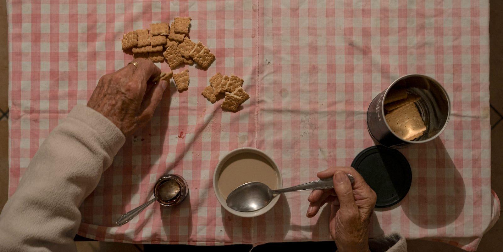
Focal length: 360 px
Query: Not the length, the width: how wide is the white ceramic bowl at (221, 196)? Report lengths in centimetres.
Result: 11.0cm.
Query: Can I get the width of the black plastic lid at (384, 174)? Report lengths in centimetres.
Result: 10.6cm.
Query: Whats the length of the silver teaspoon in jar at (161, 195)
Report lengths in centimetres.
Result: 12.5cm.
